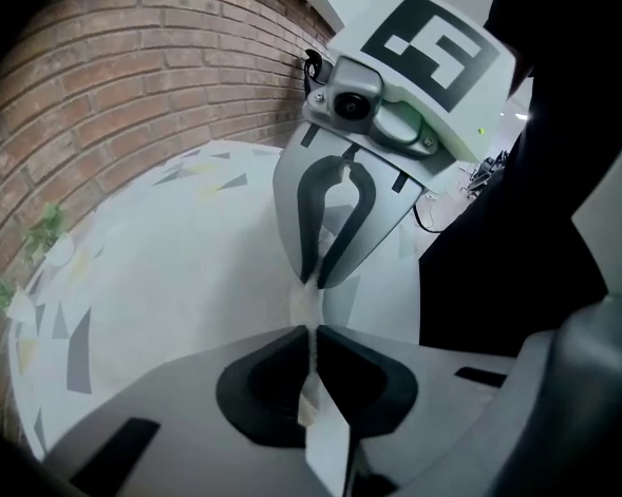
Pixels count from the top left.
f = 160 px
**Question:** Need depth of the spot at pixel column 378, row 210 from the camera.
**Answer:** About 10.9 cm

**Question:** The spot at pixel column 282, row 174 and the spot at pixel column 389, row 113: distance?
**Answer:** About 8.7 cm

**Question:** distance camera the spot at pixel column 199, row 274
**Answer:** About 14.2 cm

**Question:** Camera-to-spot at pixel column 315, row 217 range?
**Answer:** About 13.0 cm

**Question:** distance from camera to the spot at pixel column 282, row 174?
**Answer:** About 11.5 cm

